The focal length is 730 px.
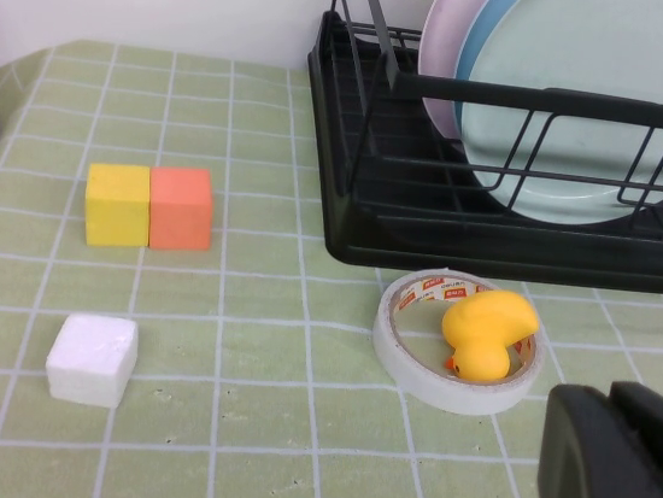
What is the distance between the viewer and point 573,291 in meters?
0.497

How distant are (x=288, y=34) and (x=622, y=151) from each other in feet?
1.138

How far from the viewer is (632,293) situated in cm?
50.6

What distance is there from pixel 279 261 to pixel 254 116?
0.188 m

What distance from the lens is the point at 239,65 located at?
2.213ft

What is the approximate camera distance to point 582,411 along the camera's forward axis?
3.94 inches

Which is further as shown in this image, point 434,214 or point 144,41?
point 144,41

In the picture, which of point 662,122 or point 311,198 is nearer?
point 662,122

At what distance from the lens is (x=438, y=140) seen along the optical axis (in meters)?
0.582

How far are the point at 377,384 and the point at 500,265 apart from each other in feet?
0.456

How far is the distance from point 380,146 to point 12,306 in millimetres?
302

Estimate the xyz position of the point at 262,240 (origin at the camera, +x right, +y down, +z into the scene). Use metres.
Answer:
(-0.046, -0.006, 0.481)

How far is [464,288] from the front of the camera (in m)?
0.459

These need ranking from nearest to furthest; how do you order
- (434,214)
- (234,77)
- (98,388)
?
(98,388) < (434,214) < (234,77)

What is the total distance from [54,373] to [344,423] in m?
0.145

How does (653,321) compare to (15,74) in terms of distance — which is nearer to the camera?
(653,321)

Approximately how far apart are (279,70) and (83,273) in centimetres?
32.6

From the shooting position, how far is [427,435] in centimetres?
38.0

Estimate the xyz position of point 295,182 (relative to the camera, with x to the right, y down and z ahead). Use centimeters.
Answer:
(-2.7, -5.0, 54.2)

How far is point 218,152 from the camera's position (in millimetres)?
556

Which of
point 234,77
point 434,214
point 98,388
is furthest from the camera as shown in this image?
point 234,77

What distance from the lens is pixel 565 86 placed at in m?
0.511

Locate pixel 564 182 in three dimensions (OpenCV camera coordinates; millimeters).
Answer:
(163, -46, 515)
